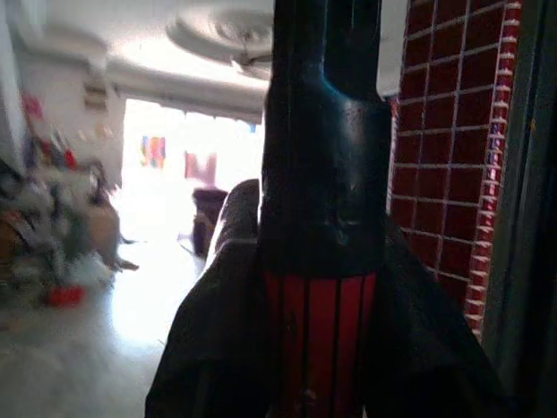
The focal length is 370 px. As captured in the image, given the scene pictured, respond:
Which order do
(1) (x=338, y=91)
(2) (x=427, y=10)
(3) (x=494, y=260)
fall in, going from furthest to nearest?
(2) (x=427, y=10), (3) (x=494, y=260), (1) (x=338, y=91)

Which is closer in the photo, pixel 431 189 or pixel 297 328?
pixel 297 328

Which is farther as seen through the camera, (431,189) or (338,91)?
(431,189)

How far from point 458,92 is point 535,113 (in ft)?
0.338

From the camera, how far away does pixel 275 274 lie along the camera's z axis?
6.1 centimetres

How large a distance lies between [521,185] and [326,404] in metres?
0.538

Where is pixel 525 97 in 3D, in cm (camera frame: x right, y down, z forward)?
(33.3, -15.1, 48.7)

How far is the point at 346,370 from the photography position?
63mm

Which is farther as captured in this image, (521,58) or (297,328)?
(521,58)

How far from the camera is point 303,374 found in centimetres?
6.3

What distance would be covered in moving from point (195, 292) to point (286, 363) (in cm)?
2.0

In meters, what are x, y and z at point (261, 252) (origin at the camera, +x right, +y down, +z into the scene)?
(-0.003, 0.008, 0.064)

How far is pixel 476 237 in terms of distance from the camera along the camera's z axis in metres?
0.481

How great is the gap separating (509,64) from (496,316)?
339 millimetres

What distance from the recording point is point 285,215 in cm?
5.9

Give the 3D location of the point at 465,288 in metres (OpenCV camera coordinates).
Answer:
(0.251, 0.107, 0.486)

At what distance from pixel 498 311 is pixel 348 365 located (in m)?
0.528

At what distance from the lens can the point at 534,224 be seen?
0.502 metres

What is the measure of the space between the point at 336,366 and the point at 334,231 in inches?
0.94

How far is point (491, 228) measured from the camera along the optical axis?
476mm

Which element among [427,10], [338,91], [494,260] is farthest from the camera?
[427,10]

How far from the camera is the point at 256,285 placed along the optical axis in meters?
0.061

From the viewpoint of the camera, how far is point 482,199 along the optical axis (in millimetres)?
485
